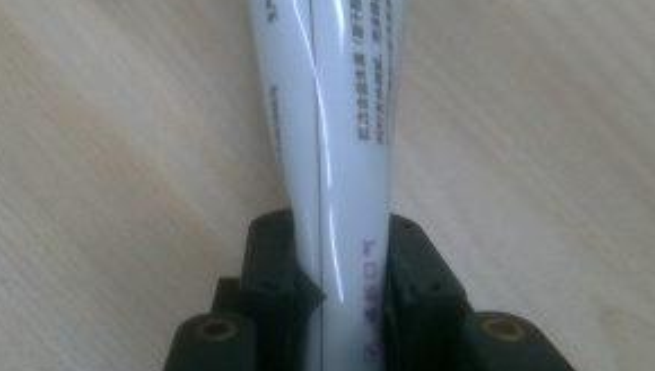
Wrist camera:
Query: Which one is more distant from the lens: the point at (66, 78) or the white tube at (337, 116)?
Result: The point at (66, 78)
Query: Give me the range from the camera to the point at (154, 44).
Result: About 132 mm
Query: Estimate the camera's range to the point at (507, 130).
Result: About 141 mm
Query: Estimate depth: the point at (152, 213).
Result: About 128 mm
